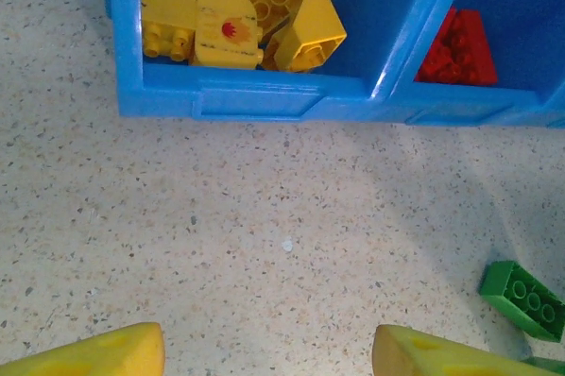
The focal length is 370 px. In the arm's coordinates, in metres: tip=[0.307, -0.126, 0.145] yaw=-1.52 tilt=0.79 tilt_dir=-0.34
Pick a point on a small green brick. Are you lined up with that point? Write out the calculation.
Small green brick: at (509, 287)
Going straight down, the gripper lands at: (189, 318)
Error right in the picture ≈ 0.234 m
Error up in the picture ≈ 0.020 m
Picture right, in the arm's axes = (cos(yaw), sin(yaw)) = (cos(-1.52), sin(-1.52)) = (0.051, -0.999)
Picture up, in the arm's axes = (-sin(yaw), cos(yaw)) = (0.999, 0.051)
Move = error right × picture right + error up × picture up = 0.234 × (0.051, -0.999) + 0.020 × (0.999, 0.051) = (0.032, -0.233) m
Goal = tip + move = (0.307, -0.126) + (0.032, -0.233) = (0.339, -0.359) m
Length of the move = √(0.032² + (-0.233)²) = 0.235 m
Lined up (within 0.02 m)? 0.235 ≥ 0.02, so no
